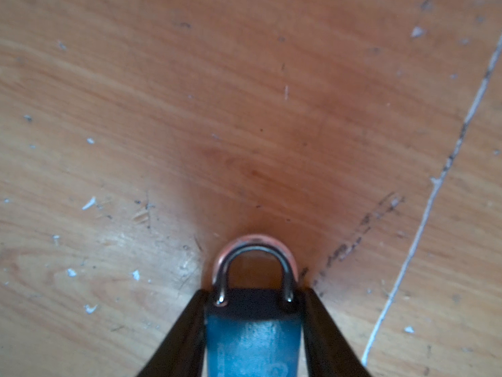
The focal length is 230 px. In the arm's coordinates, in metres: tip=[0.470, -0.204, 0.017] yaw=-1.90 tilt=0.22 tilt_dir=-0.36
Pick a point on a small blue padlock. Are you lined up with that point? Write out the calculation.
Small blue padlock: at (252, 318)
Spot straight below the gripper: (250, 302)
Error right in the image: about 0.001 m
Error up in the image: about 0.003 m
Image right, in the arm's axes = (cos(yaw), sin(yaw)) = (cos(-1.90), sin(-1.90)) = (-0.323, -0.946)
Image up, in the arm's axes = (-sin(yaw), cos(yaw)) = (0.946, -0.323)
Move = error right * image right + error up * image up = 0.001 * (-0.323, -0.946) + 0.003 * (0.946, -0.323) = (0.003, -0.002) m
Goal = tip + move = (0.470, -0.204) + (0.003, -0.002) = (0.473, -0.206) m
Distance to move = sqrt(0.003^2 + (-0.002)^2) = 0.004 m
Lined up (within 0.02 m)? 0.004 < 0.02, so yes
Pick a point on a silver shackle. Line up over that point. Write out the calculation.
Silver shackle: at (250, 242)
Spot straight below the gripper: (250, 302)
Error right in the image: about 0.000 m
Error up in the image: about 0.027 m
Image right, in the arm's axes = (cos(yaw), sin(yaw)) = (cos(-1.90), sin(-1.90)) = (-0.323, -0.946)
Image up, in the arm's axes = (-sin(yaw), cos(yaw)) = (0.946, -0.323)
Move = error right * image right + error up * image up = 0.000 * (-0.323, -0.946) + 0.027 * (0.946, -0.323) = (0.026, -0.009) m
Goal = tip + move = (0.470, -0.204) + (0.026, -0.009) = (0.496, -0.213) m
Distance to move = sqrt(0.026^2 + (-0.009)^2) = 0.028 m
Lined up before the move (within 0.02 m)? 0.028 >= 0.02, so no
